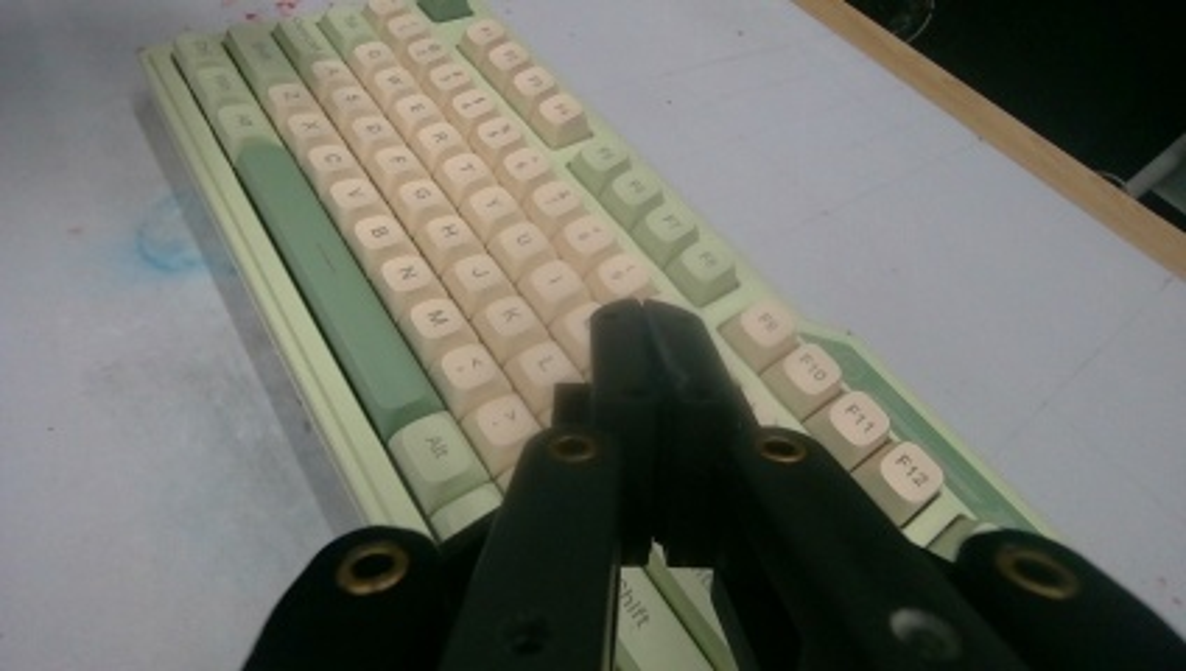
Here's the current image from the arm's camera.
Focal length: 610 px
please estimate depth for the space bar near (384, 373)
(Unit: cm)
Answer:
16.3
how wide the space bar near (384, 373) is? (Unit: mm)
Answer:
17
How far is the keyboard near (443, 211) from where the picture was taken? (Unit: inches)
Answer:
7.9
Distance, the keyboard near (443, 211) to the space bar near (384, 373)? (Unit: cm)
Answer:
6.4
